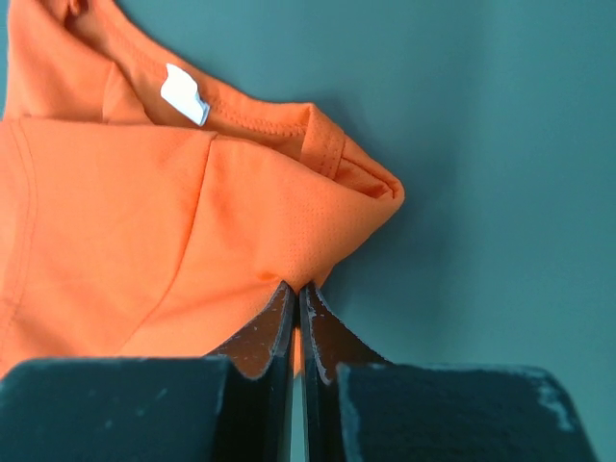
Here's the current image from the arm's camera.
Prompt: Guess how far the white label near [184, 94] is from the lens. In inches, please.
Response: Its depth is about 6.6 in.

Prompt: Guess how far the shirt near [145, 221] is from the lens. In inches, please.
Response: Its depth is about 7.0 in.

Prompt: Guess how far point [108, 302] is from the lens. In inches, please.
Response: Its depth is about 7.6 in.

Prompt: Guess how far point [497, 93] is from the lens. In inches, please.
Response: Its depth is about 5.0 in.

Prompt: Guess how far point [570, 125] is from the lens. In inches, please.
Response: Its depth is about 4.7 in.

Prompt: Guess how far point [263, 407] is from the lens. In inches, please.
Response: Its depth is about 1.9 in.

